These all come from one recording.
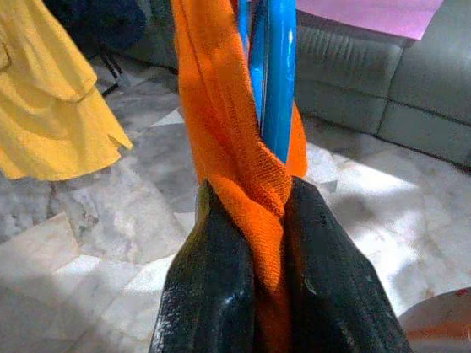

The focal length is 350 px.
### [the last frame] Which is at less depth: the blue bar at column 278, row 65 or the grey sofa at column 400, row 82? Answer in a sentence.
Looking at the blue bar at column 278, row 65 and the grey sofa at column 400, row 82, the camera sits closer to the blue bar.

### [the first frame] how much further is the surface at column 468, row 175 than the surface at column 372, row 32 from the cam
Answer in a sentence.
Compared with the surface at column 372, row 32, the surface at column 468, row 175 is farther from the lens by 17.7 centimeters.

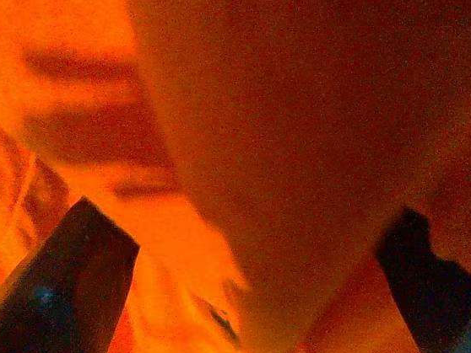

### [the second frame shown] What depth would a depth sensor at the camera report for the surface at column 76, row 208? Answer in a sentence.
The camera sees the surface at column 76, row 208 at a depth of 7.0 centimeters.

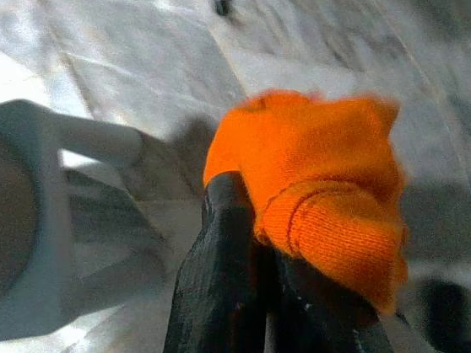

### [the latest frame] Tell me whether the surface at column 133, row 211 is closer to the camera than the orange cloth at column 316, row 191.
no

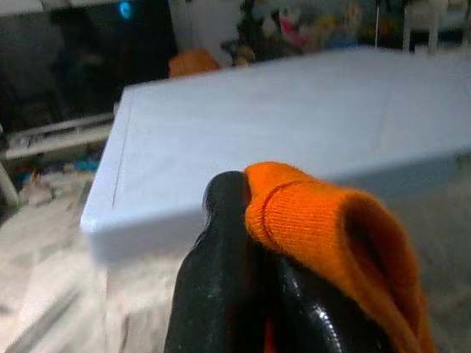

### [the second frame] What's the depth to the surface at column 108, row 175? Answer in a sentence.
The estimated depth of the surface at column 108, row 175 from the camera is 6.7 centimeters.

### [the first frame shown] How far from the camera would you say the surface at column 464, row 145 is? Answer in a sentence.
The surface at column 464, row 145 lies at roughly 104.0 centimeters from the camera.

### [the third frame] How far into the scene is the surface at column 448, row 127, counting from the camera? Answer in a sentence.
Seen from the camera, the surface at column 448, row 127 lies at a depth of 64.1 centimeters.

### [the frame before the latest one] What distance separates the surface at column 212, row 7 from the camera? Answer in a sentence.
The picture puts the surface at column 212, row 7 at a depth of 70.8 centimeters.

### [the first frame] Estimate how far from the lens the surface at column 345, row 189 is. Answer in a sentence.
Seen from the camera, the surface at column 345, row 189 lies at a depth of 114.7 centimeters.

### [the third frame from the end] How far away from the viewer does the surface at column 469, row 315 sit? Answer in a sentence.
In camera coordinates, the surface at column 469, row 315 has a depth of 6.1 centimeters.

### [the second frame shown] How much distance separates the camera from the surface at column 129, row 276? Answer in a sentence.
The distance between the lens and the surface at column 129, row 276 is 7.8 centimeters.

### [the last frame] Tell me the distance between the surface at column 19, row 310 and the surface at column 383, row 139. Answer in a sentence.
In the real scene, the surface at column 19, row 310 and the surface at column 383, row 139 are separated by 136.4 centimeters, point to point.

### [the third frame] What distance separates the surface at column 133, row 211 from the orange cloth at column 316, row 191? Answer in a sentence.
The 3D distance between the surface at column 133, row 211 and the orange cloth at column 316, row 191 comes to 68.5 centimeters.

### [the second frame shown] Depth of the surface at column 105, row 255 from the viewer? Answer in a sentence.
The surface at column 105, row 255 appears at a camera distance of 6.9 centimeters.

